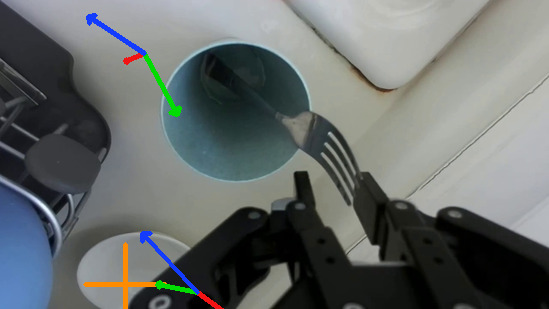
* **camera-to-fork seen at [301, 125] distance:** 19.4cm
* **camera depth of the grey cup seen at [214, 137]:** 25.1cm
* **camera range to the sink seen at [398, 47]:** 30.2cm
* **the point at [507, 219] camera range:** 23.0cm
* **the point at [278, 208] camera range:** 13.8cm
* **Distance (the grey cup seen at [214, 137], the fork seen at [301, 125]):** 8.6cm
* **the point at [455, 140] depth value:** 27.8cm
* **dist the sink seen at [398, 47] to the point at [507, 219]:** 17.4cm
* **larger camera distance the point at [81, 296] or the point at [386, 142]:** The point at [81, 296]
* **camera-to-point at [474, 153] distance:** 27.1cm
